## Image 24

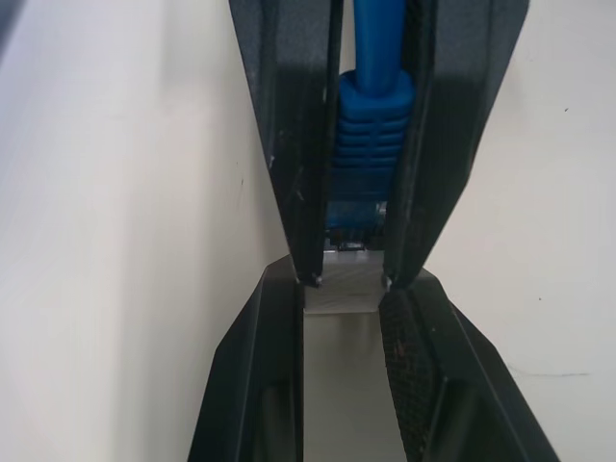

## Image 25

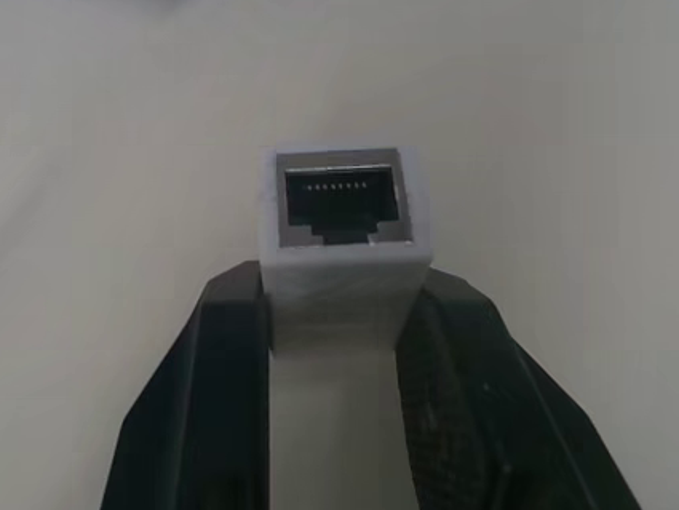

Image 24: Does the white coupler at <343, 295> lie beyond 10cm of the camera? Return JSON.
{"result": false}
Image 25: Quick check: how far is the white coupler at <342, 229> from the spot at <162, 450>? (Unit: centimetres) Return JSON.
{"result_cm": 3.3}
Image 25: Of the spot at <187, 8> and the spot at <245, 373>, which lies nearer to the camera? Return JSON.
{"result": "spot at <245, 373>"}
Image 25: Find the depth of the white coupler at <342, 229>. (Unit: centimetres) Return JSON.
{"result_cm": 7.9}
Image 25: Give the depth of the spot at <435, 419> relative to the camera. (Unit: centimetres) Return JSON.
{"result_cm": 7.6}
